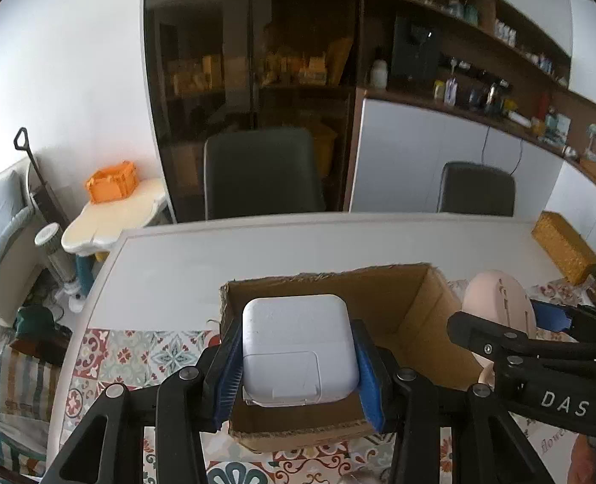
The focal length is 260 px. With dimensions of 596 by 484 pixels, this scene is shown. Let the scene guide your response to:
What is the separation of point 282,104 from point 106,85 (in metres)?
1.055

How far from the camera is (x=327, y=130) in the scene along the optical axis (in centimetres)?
114.0

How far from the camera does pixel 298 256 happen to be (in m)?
0.504

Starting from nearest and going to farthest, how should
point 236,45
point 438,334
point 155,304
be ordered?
point 438,334
point 155,304
point 236,45

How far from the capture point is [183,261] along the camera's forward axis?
0.485 meters

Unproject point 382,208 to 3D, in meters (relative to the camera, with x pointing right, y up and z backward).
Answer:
(0.389, 0.156, -1.159)

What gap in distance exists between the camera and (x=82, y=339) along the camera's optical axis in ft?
1.060

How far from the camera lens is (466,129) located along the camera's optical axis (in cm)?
91.8

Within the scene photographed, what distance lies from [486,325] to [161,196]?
1.383m

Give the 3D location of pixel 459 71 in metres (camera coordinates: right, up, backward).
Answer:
(0.940, 1.023, -1.073)

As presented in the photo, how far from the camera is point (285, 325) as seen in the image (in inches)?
3.77

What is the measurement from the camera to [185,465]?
0.120 ft

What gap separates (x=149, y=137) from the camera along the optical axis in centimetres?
122.9

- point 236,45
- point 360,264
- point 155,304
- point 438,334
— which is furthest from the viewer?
point 236,45

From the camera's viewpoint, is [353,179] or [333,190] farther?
[333,190]

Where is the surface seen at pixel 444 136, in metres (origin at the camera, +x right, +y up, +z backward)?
(0.635, 0.470, -0.942)

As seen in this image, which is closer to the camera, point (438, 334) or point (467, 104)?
point (438, 334)

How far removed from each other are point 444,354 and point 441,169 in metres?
1.048

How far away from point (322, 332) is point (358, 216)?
553 mm

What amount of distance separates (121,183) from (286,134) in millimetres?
972

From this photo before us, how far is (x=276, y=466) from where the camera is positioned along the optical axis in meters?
0.220

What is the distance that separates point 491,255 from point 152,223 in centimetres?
127.9
